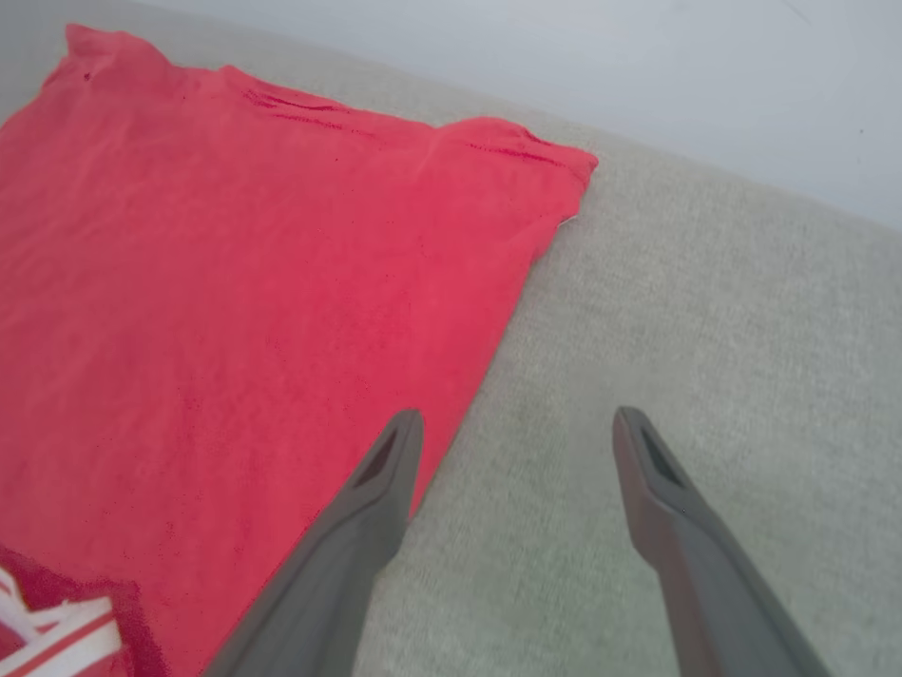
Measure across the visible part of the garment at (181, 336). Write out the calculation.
Actual size ≈ 27.6 cm
Endpoints: (1, 546), (375, 113)
Size in the image = √((375 - 1)² + (546 - 113)²) = 572 px
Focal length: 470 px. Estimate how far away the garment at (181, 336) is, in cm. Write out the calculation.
Depth = focal length × actual size / size in the image = 470 × 27.6 / 572 = 22.7 cm
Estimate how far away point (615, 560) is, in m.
0.179
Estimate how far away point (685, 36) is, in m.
0.345
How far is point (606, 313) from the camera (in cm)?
22.6
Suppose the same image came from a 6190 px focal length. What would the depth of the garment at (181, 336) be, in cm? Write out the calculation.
Depth = focal length × actual size / size in the image = 6190 × 27.6 / 572 = 298.7 cm
